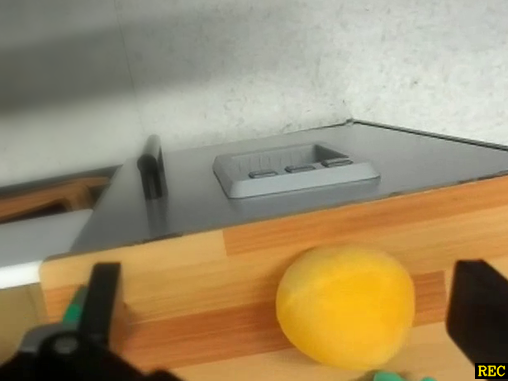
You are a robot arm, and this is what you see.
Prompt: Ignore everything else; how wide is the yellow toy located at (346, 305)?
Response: I'd put it at 73 millimeters.

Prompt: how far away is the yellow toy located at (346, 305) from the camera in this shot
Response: The camera is 304 millimeters from the yellow toy located at (346, 305).

